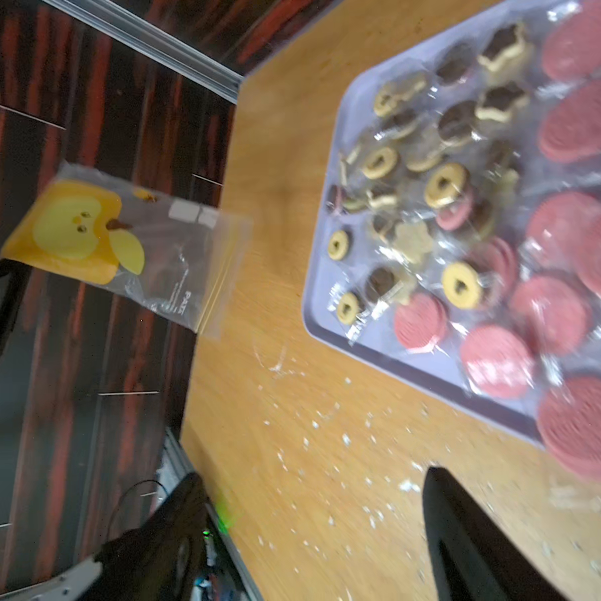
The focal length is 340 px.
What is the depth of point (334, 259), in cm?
36.9
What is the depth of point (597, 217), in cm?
17.5
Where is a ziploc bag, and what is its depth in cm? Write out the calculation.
Location: (105, 232)
Edges: (109, 290), (144, 188)
Size in the image = sqrt((144 - 109)^2 + (290 - 188)^2) = 108 px
Physical size ≈ 9.9 cm
Depth = focal length * physical size / size in the image = 340 * 9.9 / 108 = 31.2 cm
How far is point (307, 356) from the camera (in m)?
0.401
